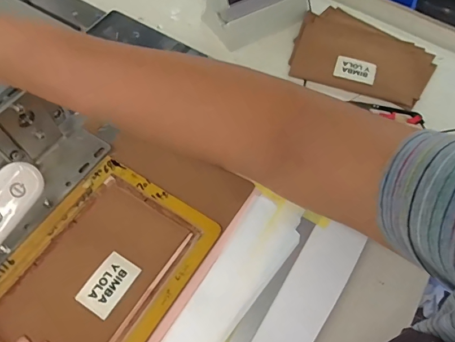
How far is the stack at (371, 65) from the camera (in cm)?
57.4
